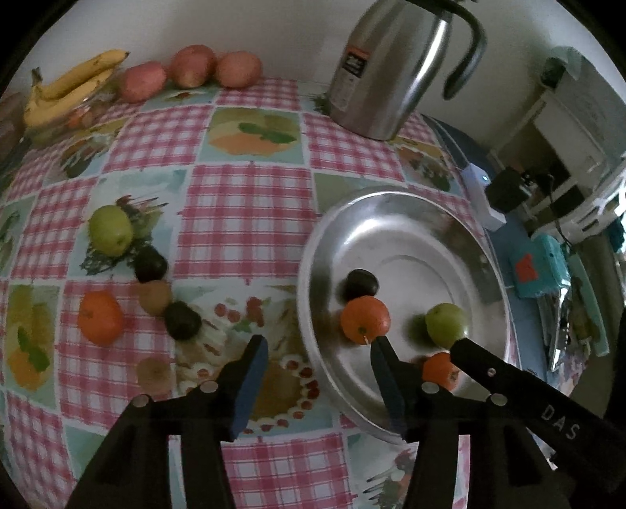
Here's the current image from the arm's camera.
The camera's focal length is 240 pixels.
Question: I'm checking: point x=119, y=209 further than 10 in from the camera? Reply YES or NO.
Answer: NO

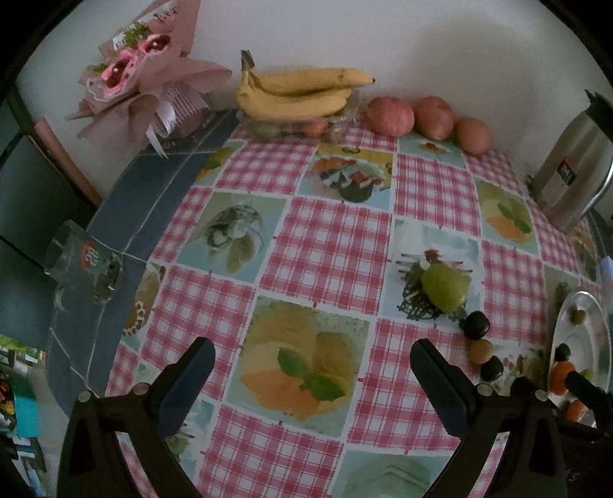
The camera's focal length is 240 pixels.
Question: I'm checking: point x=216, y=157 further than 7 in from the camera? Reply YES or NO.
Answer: YES

